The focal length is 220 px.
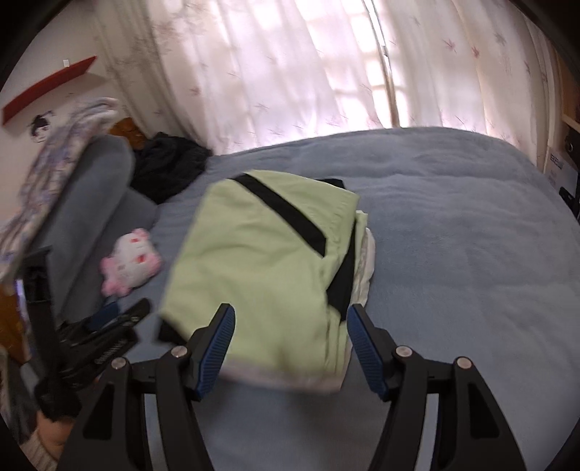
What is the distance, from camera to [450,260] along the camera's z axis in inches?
12.73

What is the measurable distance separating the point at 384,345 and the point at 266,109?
1053mm

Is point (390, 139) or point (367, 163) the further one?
point (390, 139)

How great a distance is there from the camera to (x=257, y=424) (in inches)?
9.65

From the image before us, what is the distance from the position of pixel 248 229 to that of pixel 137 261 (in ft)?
1.363

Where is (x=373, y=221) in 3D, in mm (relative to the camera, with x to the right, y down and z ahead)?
(173, -58, 442)

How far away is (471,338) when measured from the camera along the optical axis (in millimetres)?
228

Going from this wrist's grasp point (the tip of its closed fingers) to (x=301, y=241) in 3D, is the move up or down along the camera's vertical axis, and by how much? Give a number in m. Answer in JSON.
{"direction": "up", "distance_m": 0.045}

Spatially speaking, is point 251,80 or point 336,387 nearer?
point 336,387

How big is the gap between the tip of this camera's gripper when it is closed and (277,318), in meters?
0.102

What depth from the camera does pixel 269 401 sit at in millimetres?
268

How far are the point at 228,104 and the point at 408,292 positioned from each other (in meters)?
1.064

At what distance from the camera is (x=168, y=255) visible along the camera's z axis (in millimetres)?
582

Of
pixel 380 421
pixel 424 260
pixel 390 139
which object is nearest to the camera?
pixel 380 421

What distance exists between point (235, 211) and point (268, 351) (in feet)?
0.689

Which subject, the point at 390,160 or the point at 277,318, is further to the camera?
the point at 390,160

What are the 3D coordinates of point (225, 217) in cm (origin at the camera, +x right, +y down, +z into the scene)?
(-10.4, -5.0, 33.6)

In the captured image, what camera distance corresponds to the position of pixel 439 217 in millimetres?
391

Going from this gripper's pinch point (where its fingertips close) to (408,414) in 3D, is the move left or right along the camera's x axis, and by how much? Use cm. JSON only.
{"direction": "right", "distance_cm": 3.4}

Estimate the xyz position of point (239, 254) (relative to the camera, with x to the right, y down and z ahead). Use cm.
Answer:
(-6.8, 0.7, 29.1)

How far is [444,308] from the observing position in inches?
10.95

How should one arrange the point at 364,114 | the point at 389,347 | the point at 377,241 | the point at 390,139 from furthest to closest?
the point at 364,114, the point at 390,139, the point at 377,241, the point at 389,347

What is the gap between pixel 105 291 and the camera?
482 millimetres

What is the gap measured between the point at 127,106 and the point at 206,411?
1518 mm

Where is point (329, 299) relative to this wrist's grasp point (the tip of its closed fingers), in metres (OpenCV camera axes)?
(0.041, 0.019, 0.111)

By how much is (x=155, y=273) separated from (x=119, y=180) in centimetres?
33.2

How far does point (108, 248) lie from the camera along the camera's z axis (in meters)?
0.535
